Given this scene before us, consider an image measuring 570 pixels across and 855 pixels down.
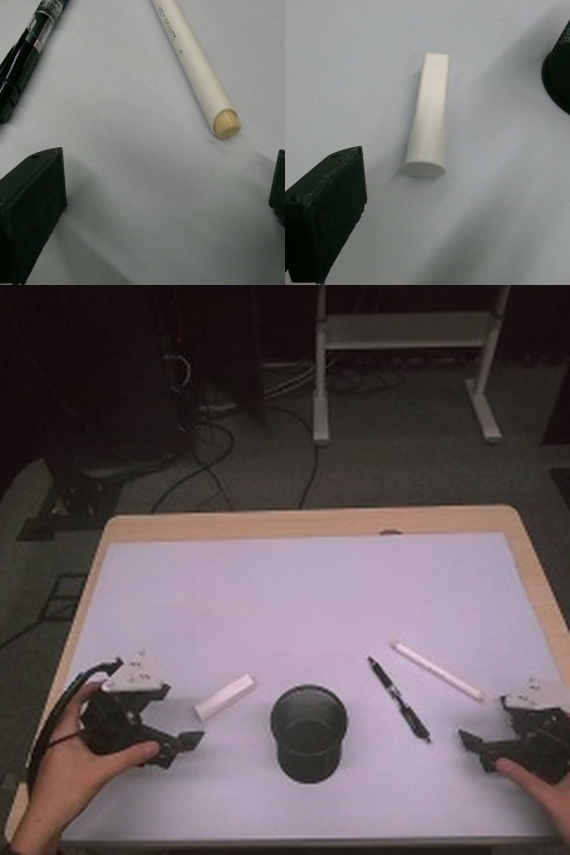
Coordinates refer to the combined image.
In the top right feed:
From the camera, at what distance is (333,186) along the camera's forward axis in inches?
3.01

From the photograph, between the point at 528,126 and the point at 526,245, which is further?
the point at 528,126

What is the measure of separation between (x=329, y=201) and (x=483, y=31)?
0.684 feet

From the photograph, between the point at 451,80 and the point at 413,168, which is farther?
the point at 451,80

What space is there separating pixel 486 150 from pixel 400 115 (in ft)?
0.22

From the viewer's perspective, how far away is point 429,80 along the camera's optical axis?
0.590 ft

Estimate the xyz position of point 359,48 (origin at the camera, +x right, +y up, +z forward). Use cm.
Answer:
(-5.6, 7.9, 22.0)

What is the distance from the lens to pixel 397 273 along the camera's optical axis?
149 mm

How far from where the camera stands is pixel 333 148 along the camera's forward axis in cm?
18.1

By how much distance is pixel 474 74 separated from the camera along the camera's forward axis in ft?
0.68

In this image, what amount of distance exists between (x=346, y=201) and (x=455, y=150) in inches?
4.19

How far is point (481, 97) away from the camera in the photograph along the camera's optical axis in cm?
19.8

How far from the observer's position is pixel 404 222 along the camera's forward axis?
0.16 m

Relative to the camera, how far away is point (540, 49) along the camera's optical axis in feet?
0.72

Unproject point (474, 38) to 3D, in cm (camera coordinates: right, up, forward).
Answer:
(4.2, 9.2, 22.5)

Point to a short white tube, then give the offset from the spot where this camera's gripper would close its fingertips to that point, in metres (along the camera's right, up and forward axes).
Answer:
(429, 116), offset (-0.018, 0.024, 0.052)

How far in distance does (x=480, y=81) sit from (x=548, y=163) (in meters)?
0.08
